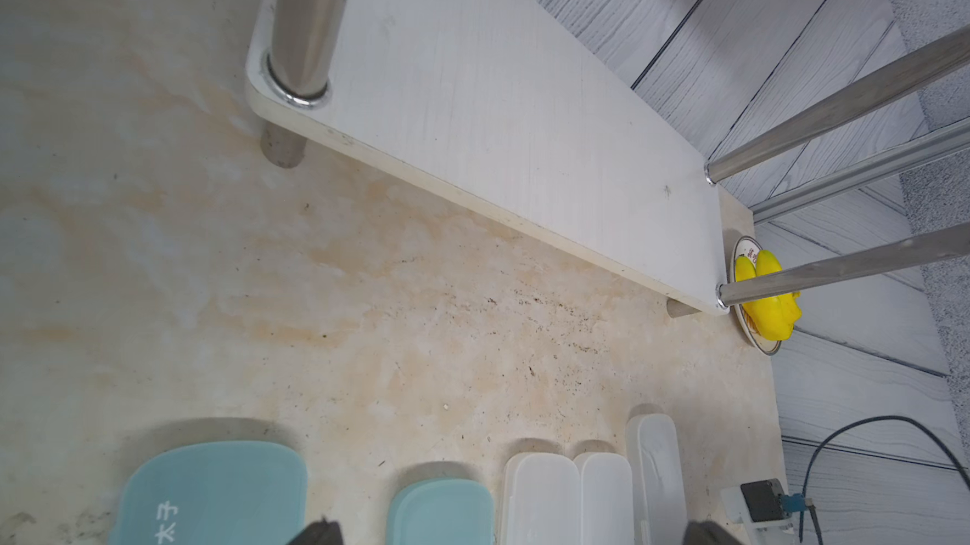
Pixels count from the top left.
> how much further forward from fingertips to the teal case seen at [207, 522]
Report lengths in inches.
about 2.1in
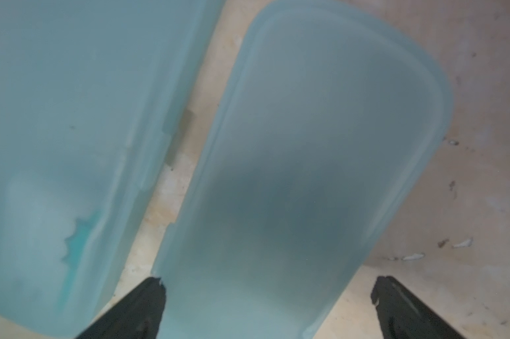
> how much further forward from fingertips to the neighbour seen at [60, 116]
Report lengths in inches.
about 1.1in
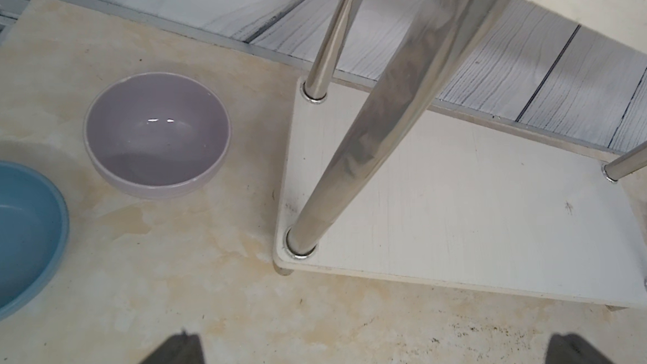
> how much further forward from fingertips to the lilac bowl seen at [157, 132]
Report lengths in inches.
about 10.3in
